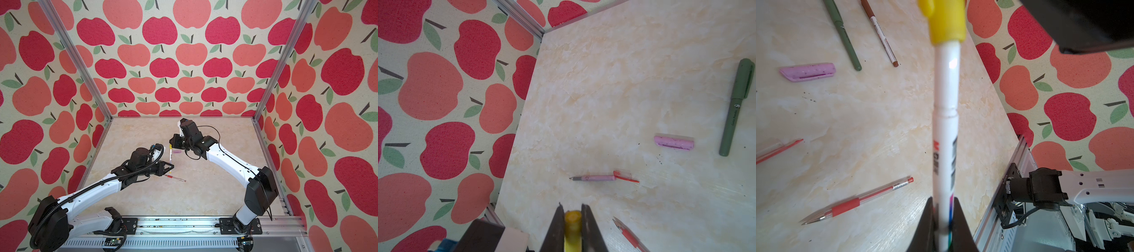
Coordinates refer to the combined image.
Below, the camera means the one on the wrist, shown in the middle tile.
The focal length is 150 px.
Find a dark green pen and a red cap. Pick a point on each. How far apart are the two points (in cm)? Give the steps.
Dark green pen: pixel (736, 109), depth ≈ 21.7 cm
Red cap: pixel (625, 175), depth ≈ 30.5 cm
Gap in the image plane ≈ 17.4 cm
Depth gap = 30.5 - 21.7 = 8.8 cm
Total distance = √(gap in the image plane² + depth gap²) = √(17.4² + 8.8²) = 19.5 cm
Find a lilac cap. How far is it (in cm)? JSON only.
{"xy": [674, 142], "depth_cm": 25.6}
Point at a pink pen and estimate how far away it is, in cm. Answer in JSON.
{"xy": [597, 178], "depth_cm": 33.6}
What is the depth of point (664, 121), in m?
0.281
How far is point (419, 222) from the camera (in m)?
0.479
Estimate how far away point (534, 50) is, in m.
0.692
